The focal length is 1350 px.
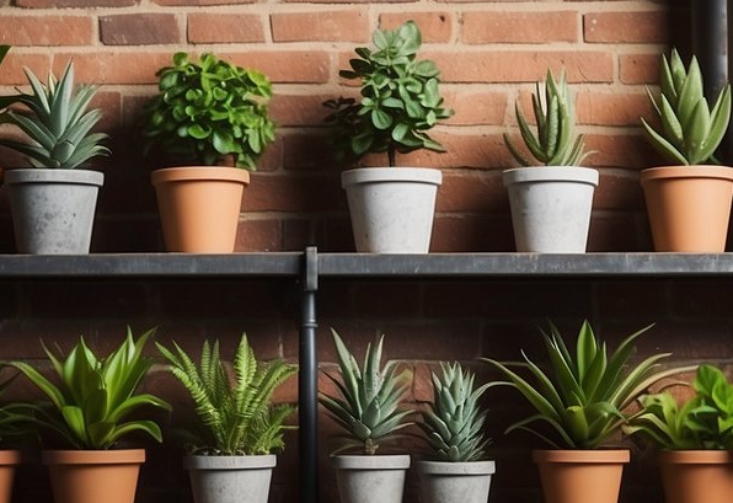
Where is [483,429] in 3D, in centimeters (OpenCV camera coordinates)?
(26, 40, 302)

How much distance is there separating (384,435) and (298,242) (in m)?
0.51

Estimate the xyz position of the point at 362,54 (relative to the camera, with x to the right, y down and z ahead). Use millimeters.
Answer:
(-9, -406, 2798)

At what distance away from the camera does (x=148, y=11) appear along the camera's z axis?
3069mm

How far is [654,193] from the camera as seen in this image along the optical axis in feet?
9.28

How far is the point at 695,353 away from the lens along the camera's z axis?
305 centimetres

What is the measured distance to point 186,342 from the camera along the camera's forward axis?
9.94 feet

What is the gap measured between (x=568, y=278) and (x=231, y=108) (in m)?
0.85

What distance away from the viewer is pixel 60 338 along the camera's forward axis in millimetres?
3026

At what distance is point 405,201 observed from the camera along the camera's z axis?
279 centimetres

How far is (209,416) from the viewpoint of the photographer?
2.73 metres

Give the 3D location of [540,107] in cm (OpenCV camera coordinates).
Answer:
(39, -32, 301)

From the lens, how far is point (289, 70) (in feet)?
10.0

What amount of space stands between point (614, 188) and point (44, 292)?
1.31 meters

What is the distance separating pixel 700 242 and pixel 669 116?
27cm

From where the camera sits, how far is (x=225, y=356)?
3.03 m

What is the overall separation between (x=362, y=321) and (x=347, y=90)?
20.7 inches

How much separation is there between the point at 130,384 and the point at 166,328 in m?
0.29
